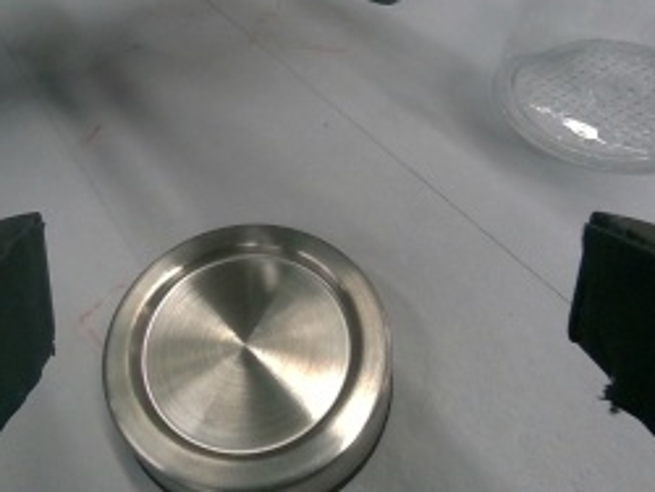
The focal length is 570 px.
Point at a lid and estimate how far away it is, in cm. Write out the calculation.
Location: (250, 341)
Edge pixels: (106, 370), (389, 370)
Apparent size = 389 - 106 = 283 px
Actual size ≈ 6.9 cm
Depth = focal length · actual size / apparent size = 570 · 6.9 / 283 = 13.9 cm
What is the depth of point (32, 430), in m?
0.15
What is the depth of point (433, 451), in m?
0.14
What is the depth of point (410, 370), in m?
0.15
